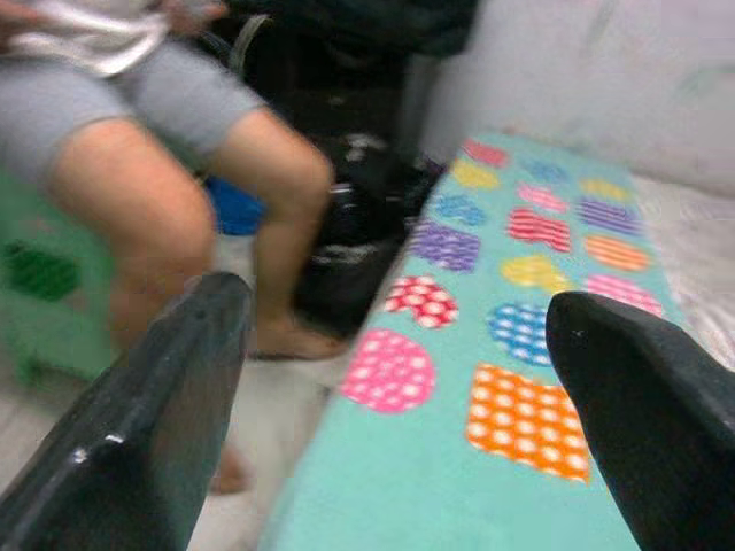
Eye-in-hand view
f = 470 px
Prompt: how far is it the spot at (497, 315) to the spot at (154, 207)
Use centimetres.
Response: 48.7 cm

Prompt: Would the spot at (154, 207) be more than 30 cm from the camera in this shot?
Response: yes

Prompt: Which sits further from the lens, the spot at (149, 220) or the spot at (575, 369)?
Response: the spot at (149, 220)

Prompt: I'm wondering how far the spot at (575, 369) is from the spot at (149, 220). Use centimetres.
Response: 56.1 cm

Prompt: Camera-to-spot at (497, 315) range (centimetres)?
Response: 69.5 cm

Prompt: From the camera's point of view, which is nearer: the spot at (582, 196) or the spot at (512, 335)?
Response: the spot at (512, 335)

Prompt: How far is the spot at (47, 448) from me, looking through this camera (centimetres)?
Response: 5.6 cm

